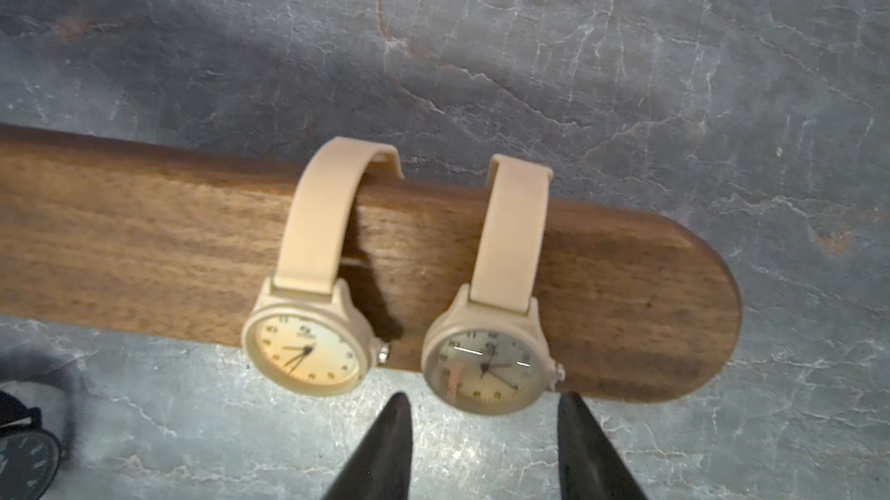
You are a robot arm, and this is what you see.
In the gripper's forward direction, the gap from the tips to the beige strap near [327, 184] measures 2.4 centimeters.
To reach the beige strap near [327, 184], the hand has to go left.
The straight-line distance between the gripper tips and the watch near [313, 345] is 4.5 centimeters.
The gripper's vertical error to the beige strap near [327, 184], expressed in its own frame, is 4.9 centimeters up.
